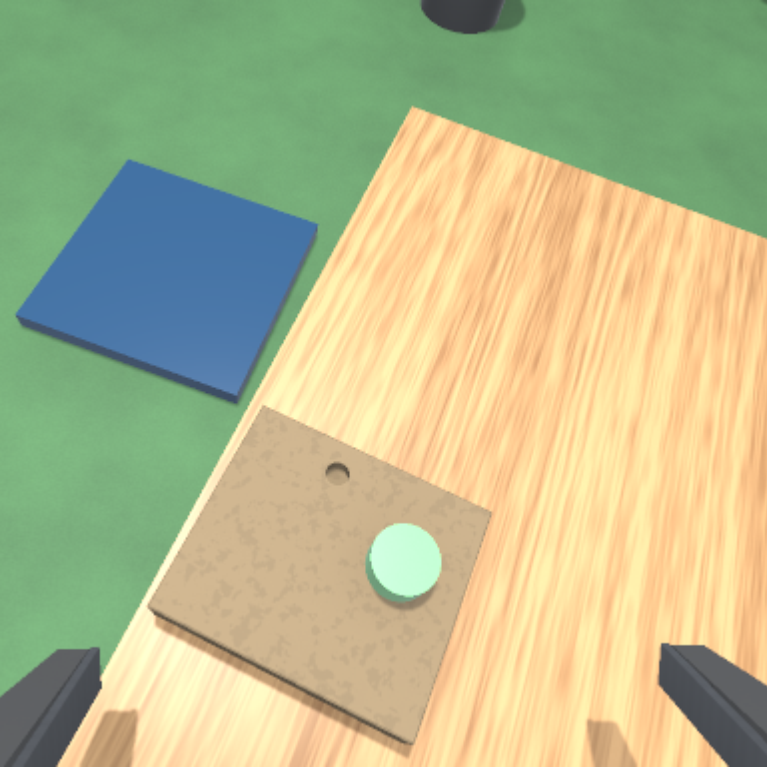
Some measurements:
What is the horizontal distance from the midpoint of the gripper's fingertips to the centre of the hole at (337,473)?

Approx. 5.1 cm

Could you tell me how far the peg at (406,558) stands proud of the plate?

Approx. 0.9 cm

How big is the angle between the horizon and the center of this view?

Approx. 60 degrees

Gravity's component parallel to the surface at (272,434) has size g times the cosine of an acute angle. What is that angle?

Approx. 90 degrees

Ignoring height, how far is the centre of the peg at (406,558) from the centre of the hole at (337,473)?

Approx. 2.9 cm

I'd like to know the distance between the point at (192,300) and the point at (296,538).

Approx. 8.8 cm

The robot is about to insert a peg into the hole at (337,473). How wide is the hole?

Approx. 0.7 cm

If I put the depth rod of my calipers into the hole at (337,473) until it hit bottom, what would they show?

Approx. 0.4 cm

